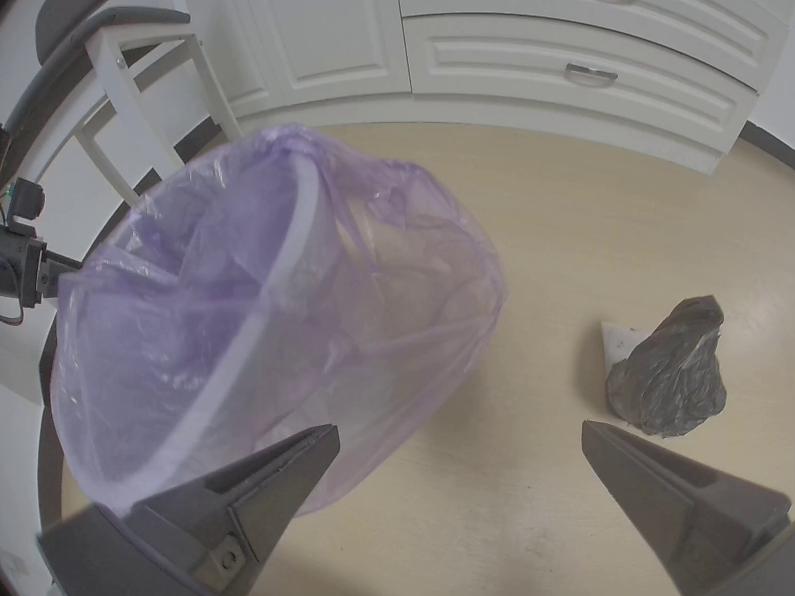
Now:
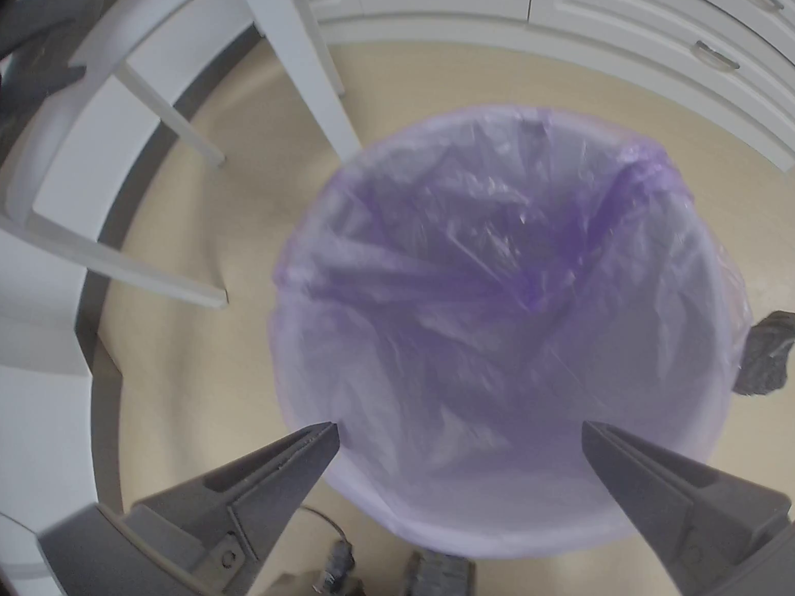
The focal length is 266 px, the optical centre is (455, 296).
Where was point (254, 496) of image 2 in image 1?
on the gripper
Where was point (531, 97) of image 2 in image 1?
[411, 159]
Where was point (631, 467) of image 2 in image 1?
on the gripper
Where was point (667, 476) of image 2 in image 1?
on the gripper
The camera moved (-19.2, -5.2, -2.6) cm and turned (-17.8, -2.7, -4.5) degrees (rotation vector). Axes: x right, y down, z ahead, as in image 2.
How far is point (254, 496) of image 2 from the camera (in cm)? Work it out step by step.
Same point in image 1: it moves with the camera, so can't triangulate
Estimated depth: about 4.4 cm
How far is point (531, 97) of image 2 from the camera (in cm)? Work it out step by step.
Same point in image 1: (411, 159)
Lens distortion: too large to triangulate
Estimated depth: about 44.0 cm
